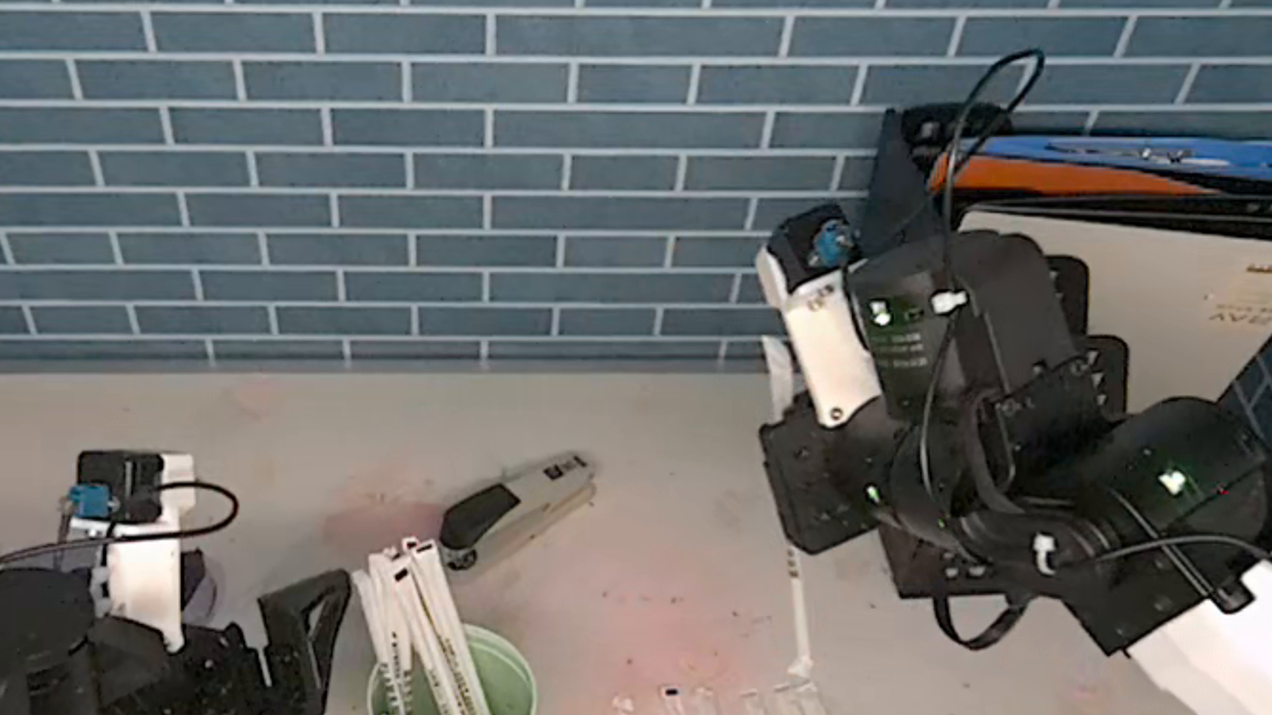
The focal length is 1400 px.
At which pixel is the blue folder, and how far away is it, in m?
(1202, 160), 0.969 m
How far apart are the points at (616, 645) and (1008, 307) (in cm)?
59.3
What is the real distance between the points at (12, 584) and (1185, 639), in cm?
43.6
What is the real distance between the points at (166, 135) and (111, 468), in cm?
54.9
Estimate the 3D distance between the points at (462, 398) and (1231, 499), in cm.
82.0
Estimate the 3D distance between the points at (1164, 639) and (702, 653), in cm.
58.9
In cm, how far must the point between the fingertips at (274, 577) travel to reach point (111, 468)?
14.6
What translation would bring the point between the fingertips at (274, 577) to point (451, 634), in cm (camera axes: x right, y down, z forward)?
9.1, 4.3, 12.8
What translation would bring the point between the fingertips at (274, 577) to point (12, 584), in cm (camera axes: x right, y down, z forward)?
-8.0, -0.7, -17.7
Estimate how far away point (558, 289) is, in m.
1.216
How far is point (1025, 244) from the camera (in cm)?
50.7
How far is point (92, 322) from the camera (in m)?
1.239
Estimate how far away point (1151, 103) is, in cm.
106.9
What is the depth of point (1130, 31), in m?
1.027
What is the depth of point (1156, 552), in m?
0.456
